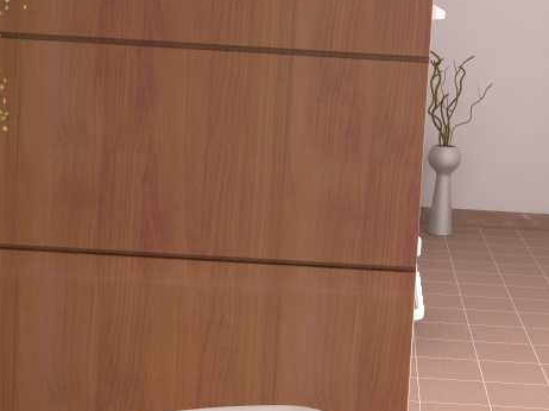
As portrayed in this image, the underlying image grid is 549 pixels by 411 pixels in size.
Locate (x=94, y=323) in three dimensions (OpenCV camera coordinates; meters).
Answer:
(-0.34, 0.22, 2.08)

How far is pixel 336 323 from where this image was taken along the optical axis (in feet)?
6.66

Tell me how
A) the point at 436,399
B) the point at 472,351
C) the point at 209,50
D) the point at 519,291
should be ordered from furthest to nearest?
the point at 519,291 → the point at 472,351 → the point at 436,399 → the point at 209,50

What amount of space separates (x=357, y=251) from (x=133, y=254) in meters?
0.43

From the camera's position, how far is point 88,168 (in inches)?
79.9

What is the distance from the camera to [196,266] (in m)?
2.04

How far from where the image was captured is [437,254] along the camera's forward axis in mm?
5803

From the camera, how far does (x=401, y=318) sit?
6.62 feet

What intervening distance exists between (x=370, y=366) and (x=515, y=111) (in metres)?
4.79

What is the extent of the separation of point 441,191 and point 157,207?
175 inches

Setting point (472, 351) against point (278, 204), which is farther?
point (472, 351)

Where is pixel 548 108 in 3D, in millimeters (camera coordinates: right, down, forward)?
(1733, -611, 6527)

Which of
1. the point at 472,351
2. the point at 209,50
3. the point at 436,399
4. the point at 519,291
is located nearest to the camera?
the point at 209,50

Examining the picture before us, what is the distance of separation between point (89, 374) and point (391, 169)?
0.70 meters

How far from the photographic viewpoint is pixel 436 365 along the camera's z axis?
155 inches

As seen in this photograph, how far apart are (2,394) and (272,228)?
0.62m

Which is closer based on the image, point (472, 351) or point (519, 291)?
point (472, 351)

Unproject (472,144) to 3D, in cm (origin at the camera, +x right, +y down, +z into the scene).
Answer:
(126, -39, 662)

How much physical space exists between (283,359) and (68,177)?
534 millimetres

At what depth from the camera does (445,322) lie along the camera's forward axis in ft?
14.8

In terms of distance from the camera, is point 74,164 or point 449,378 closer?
point 74,164

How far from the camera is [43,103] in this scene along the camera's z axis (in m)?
2.02

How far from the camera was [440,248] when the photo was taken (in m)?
5.96
